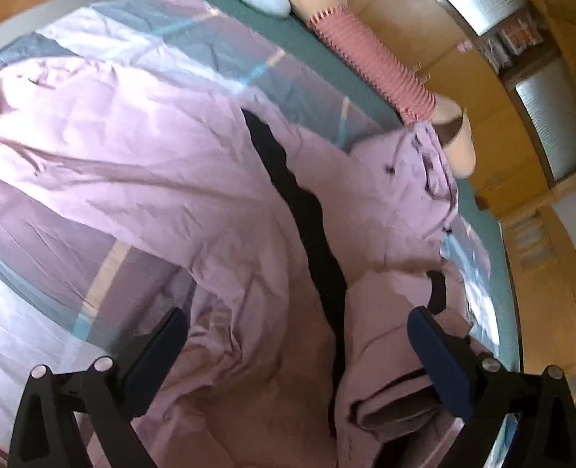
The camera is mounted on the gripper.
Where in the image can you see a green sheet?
[318, 55]

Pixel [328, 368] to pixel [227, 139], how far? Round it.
Best guess: 0.25 m.

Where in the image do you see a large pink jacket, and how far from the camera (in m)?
[174, 172], 0.23 m

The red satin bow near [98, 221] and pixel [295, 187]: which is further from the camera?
There isn't a red satin bow in this view.

